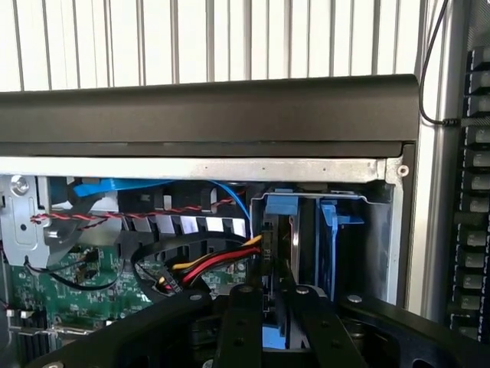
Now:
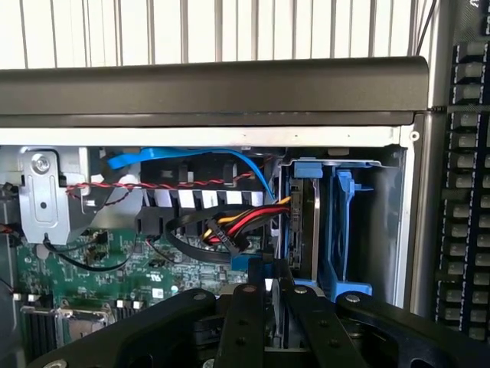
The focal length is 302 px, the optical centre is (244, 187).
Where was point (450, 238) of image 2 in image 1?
[464, 268]
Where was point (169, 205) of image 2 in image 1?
[148, 229]
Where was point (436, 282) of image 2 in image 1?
[448, 315]
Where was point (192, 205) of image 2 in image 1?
[172, 231]
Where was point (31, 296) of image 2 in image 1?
[23, 313]
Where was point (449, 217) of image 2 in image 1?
[463, 244]
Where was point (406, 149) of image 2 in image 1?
[393, 185]
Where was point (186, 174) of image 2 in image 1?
[162, 200]
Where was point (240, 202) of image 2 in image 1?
[221, 229]
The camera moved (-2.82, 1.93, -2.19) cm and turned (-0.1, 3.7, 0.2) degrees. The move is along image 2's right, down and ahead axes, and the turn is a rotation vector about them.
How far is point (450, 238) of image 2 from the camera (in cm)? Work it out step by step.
Match in image 1: (464, 268)
Lens distortion: small
Without the rotation = (464, 268) rotated by (0.1, -3.7, -0.2) degrees = (436, 263)
Parallax in y = 263 - 238 = 25 px
Pixels from centre = 263 - 187 = 76 px
Depth = (focal length * move down - pixels from centre * move ahead) / parallax = (302 * 1.93 - 76 * (-2.19)) / 25 = (582.86 - (-166.44)) / 25 = 749.3 / 25 = 30.0 cm
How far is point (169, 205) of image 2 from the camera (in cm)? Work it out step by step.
Match in image 1: (148, 229)
Lens distortion: small
Without the rotation = (148, 229) rotated by (0.1, -3.7, -0.2) degrees = (126, 230)
Parallax in x = 126 - 169 = -43 px
Pixels from centre = 126 - 244 = -118 px
Depth = (focal length * move right - pixels from centre * move ahead) / parallax = (302 * (-2.82) - (-118) * (-2.19)) / (-43) = (-851.64 - 258.42) / (-43) = -1110.06 / (-43) = 25.8 cm
